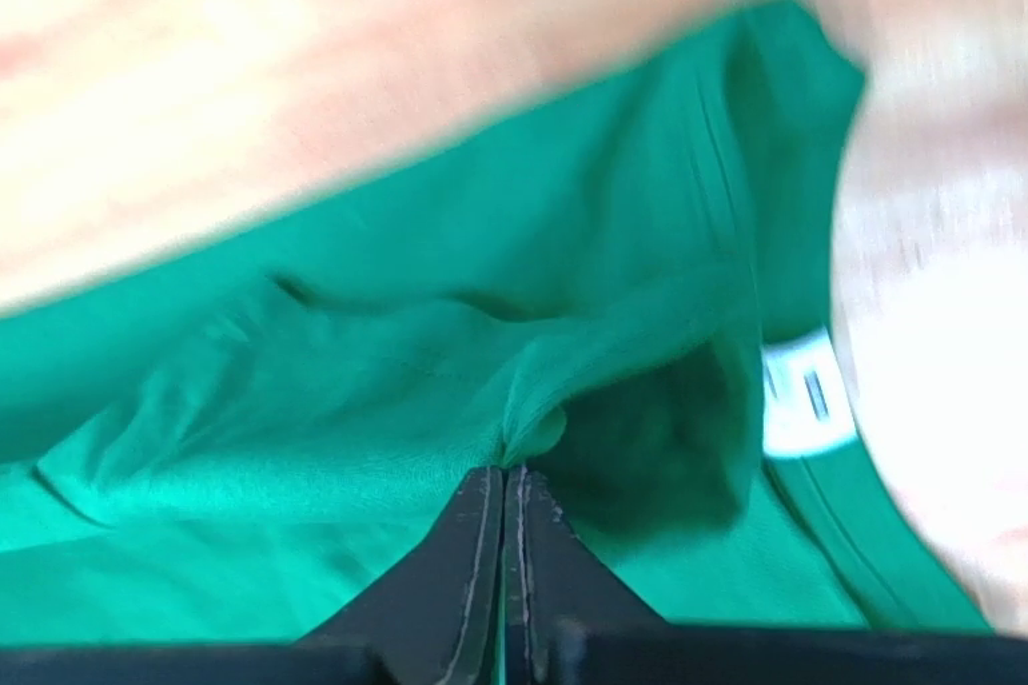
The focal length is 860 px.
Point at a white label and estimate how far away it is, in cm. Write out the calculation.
Position in the image: (807, 421)
Edge pixels: (785, 345), (814, 455)
Size in pixels = √((814 - 785)² + (455 - 345)²) = 114 px
Actual size ≈ 3.2 cm
Distance from the camera = focal length · actual size / size in pixels = 860 · 3.2 / 114 = 24.1 cm
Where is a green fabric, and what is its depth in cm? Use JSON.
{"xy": [142, 468], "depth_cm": 29.4}
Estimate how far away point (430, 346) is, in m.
0.265
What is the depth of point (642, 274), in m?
0.243
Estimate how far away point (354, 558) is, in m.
0.294
